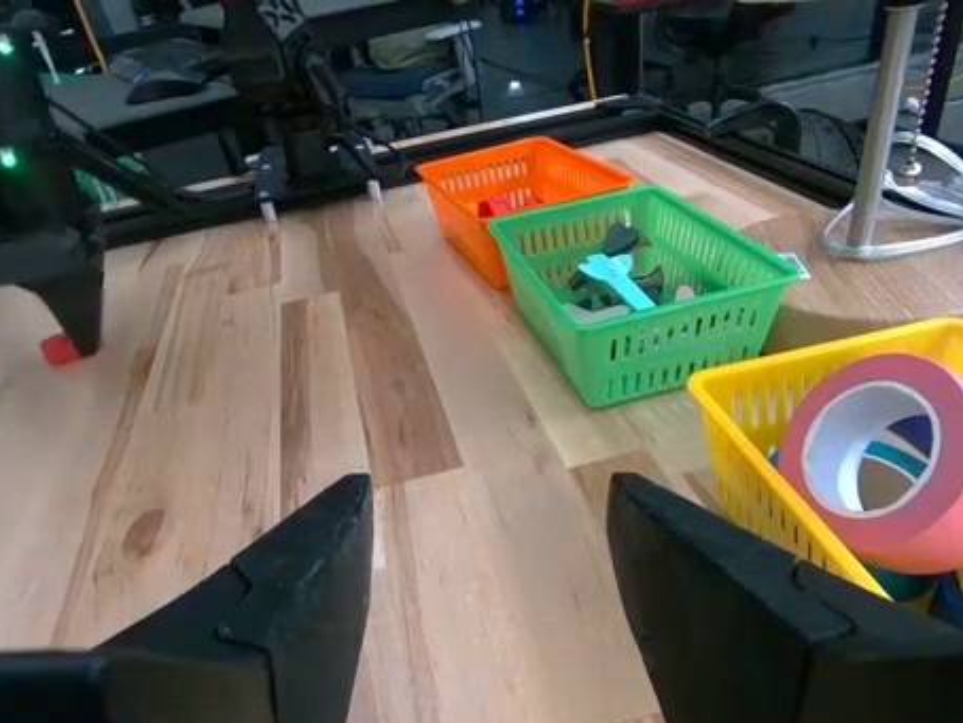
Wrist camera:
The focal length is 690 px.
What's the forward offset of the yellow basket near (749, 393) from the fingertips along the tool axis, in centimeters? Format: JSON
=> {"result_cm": 14.9}
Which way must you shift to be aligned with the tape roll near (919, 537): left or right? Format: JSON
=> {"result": "right"}
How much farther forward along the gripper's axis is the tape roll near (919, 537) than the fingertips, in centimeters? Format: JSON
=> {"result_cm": 5.9}
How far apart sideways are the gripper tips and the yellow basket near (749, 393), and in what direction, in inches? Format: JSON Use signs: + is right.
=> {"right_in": 4.3}
